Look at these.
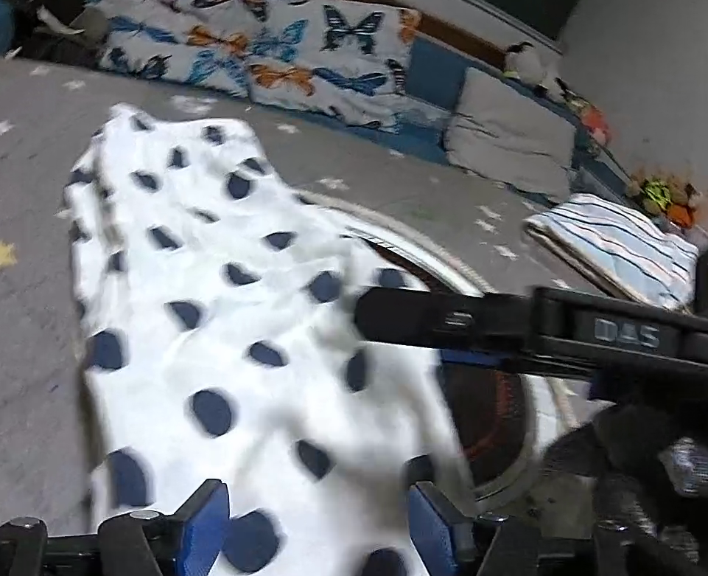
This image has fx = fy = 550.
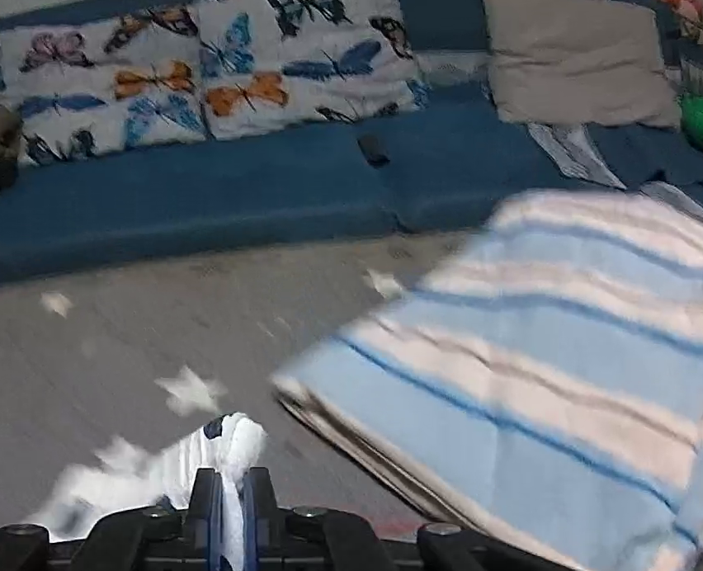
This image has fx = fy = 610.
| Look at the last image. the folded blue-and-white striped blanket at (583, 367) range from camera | 0.23 meters |
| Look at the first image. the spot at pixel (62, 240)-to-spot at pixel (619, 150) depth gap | 2.11 meters |
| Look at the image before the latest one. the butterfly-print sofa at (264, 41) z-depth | 1.71 meters |
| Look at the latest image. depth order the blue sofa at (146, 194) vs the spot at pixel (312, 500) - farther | the blue sofa at (146, 194) |
